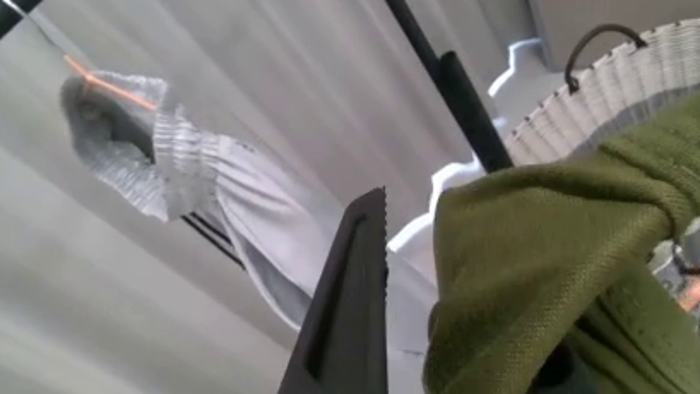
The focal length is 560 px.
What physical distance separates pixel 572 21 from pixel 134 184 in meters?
1.468

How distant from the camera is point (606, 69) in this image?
101.6 cm

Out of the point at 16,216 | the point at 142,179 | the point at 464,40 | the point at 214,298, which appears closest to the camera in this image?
the point at 142,179

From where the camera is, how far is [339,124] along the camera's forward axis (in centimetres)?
144.9

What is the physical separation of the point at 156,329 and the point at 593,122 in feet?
3.206

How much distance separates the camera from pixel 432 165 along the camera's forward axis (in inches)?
67.57

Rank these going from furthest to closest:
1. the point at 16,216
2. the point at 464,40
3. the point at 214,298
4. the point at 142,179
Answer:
the point at 464,40 > the point at 214,298 > the point at 16,216 > the point at 142,179

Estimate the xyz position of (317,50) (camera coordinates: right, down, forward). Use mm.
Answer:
(-78, -355, 1381)

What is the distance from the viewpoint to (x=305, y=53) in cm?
135.9

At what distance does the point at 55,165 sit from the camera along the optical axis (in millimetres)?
1009

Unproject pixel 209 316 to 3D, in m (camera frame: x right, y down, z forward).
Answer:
(-0.311, 0.266, 1.233)

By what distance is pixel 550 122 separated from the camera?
105.4 cm

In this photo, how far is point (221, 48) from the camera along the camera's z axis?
3.987 ft

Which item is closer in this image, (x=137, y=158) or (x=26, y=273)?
(x=137, y=158)

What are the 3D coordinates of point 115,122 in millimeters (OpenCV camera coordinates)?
(-207, -65, 502)

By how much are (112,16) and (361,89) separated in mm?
640

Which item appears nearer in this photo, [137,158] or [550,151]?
[137,158]

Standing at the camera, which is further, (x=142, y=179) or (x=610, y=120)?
(x=610, y=120)

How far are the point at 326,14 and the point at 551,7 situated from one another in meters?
0.686

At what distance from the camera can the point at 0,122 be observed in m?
0.949

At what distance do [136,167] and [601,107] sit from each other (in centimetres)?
88.7

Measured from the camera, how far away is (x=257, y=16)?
126.8 centimetres

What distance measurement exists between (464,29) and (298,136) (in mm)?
694
